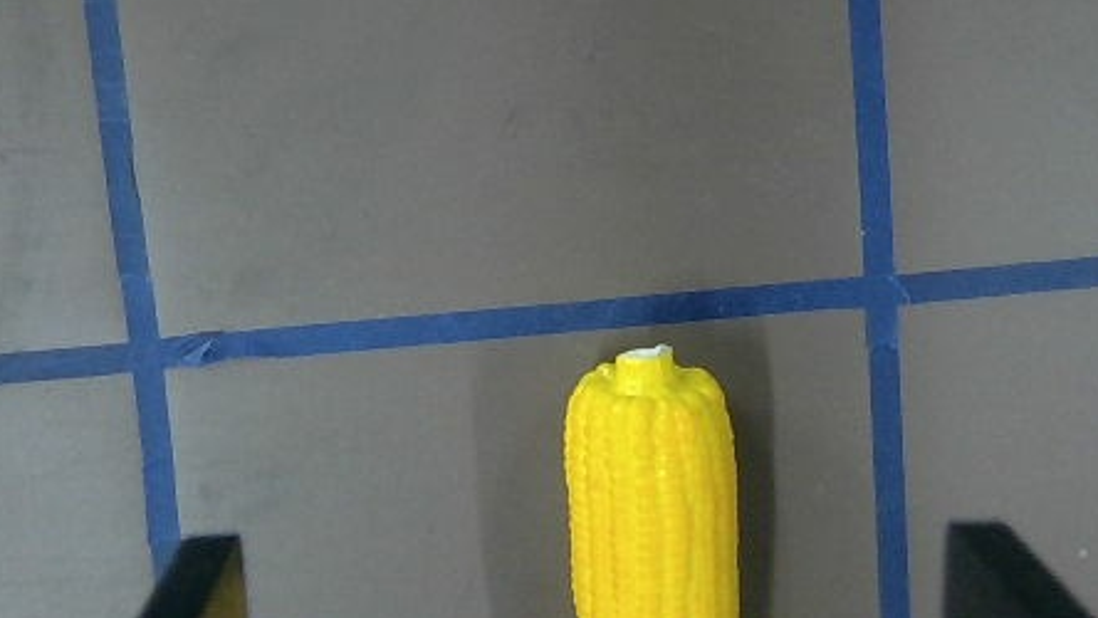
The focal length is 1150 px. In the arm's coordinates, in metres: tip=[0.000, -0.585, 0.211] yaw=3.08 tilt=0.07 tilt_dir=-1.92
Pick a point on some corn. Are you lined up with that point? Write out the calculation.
Corn: at (649, 436)
Going straight down, the gripper lands at: (533, 297)
Offset right in the picture ≈ 0.031 m
Offset up in the picture ≈ -0.033 m
Picture right, in the arm's axes = (cos(yaw), sin(yaw)) = (cos(3.08), sin(3.08)) = (-0.998, 0.062)
Picture up, in the arm's axes = (-sin(yaw), cos(yaw)) = (-0.062, -0.998)
Move = offset right × picture right + offset up × picture up = 0.031 × (-0.998, 0.062) + (-0.033) × (-0.062, -0.998) = (-0.029, 0.035) m
New position = tip + move = (0.000, -0.585) + (-0.029, 0.035) = (-0.029, -0.550) m
Distance to move = √((-0.029)² + 0.035²) = 0.045 m
Lined up (within 0.02 m)? 0.045 ≥ 0.02, so no
